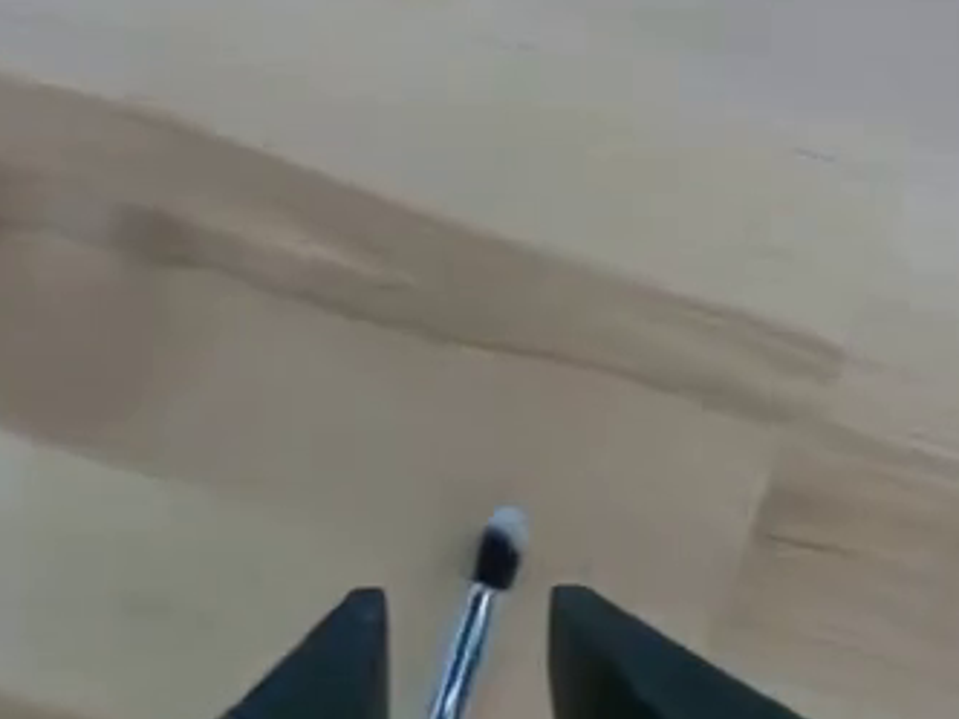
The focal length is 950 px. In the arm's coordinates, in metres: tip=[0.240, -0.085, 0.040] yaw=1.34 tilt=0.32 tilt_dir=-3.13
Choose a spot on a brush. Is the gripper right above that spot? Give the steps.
Brush: pixel (460, 671)
Where the gripper would land: (482, 566)
Offset right in the image ≈ -0.004 m
Offset up in the image ≈ -0.018 m
Image right, in the arm's axes = (cos(yaw), sin(yaw)) = (cos(1.34), sin(1.34)) = (0.229, 0.973)
Image up, in the arm's axes = (-sin(yaw), cos(yaw)) = (-0.973, 0.229)
Move = offset right × image right + offset up × image up = -0.004 × (0.229, 0.973) + (-0.018) × (-0.973, 0.229) = (0.017, -0.008) m
Goal = tip + move = (0.240, -0.085) + (0.017, -0.008) = (0.257, -0.093) m
Length of the move = √(0.017² + (-0.008)²) = 0.019 m
Lined up (within 0.02 m)? 0.019 < 0.02, so yes
